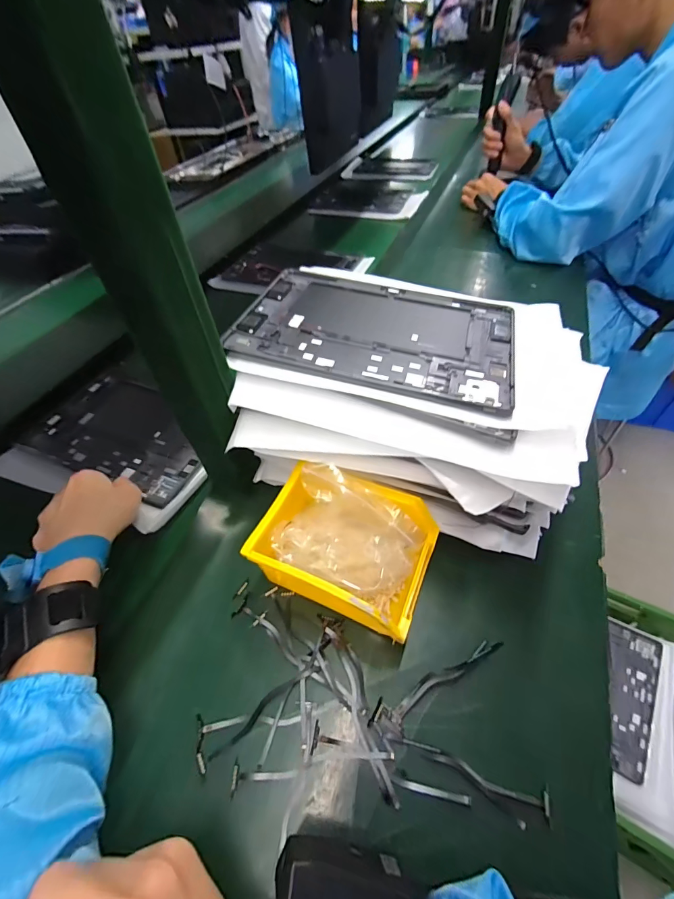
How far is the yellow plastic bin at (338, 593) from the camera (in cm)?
32.6
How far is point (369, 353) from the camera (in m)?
0.361
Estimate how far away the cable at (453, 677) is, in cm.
29.6
